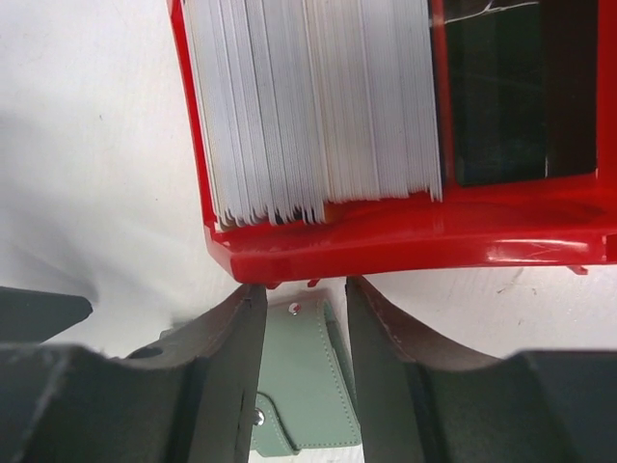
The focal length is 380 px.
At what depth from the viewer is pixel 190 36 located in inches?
5.51

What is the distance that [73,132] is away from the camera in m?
0.228

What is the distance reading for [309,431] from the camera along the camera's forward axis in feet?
0.714

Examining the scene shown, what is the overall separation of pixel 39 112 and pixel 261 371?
20.8 centimetres

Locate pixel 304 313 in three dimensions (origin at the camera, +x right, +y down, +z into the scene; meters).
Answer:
(-0.002, 0.043, 0.206)

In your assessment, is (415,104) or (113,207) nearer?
(415,104)

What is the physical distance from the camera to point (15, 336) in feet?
0.717

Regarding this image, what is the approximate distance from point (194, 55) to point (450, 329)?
17.5 cm

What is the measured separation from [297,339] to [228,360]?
133 millimetres

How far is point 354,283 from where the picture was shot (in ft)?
0.428

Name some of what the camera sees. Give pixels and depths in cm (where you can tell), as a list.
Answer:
- credit cards (318,106): 13.4 cm
- red bin (406,241)

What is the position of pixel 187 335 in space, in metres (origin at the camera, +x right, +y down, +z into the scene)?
(-0.027, 0.023, 0.086)

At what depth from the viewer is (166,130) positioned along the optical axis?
0.214 metres

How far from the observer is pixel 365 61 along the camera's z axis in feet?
0.427

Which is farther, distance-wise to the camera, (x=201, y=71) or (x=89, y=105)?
(x=89, y=105)

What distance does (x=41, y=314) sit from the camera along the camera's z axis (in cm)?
22.5

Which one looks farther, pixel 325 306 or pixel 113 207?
pixel 113 207
